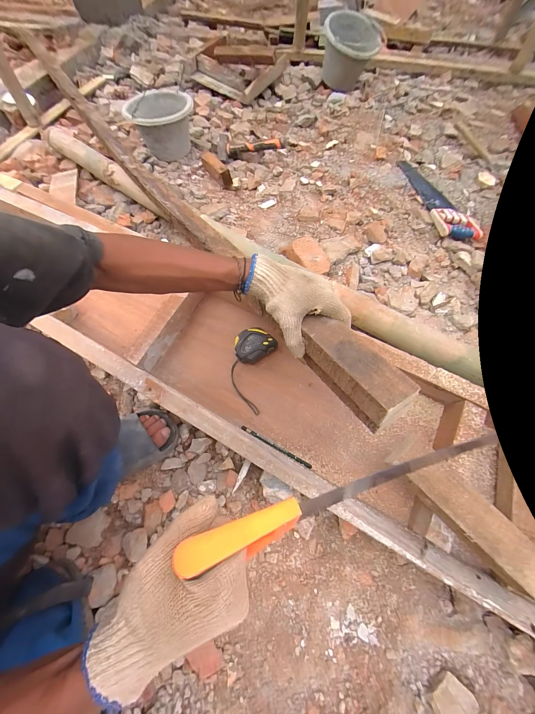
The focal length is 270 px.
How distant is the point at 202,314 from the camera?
2.028ft

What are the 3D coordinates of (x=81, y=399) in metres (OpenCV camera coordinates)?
(-0.130, 0.030, 0.188)

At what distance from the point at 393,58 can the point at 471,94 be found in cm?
41.2

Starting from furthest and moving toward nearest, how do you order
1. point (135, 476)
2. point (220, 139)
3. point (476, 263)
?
1. point (220, 139)
2. point (476, 263)
3. point (135, 476)

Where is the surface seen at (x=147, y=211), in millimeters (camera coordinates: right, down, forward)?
(-399, -485, 901)

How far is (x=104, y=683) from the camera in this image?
0.606 feet

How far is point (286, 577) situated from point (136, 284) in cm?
51.2

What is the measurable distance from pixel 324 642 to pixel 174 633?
0.36m

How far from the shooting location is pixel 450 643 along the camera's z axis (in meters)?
0.41

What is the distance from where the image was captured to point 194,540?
0.648 ft

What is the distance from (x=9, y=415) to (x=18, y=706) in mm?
209

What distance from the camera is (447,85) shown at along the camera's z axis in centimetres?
127.9

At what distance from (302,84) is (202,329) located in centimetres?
155.2

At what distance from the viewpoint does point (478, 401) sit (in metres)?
0.45

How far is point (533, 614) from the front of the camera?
36.5 centimetres

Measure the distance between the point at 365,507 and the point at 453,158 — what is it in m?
1.35

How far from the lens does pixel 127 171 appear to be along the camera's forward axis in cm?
82.5

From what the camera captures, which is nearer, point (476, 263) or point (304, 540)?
point (304, 540)

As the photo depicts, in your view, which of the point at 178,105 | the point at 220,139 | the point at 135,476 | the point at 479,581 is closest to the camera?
the point at 479,581

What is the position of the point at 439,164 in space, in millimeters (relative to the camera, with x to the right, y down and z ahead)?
(678, -757, 1063)

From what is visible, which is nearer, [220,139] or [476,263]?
[476,263]

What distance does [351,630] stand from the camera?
0.42 meters

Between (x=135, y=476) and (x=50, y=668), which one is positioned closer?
(x=50, y=668)
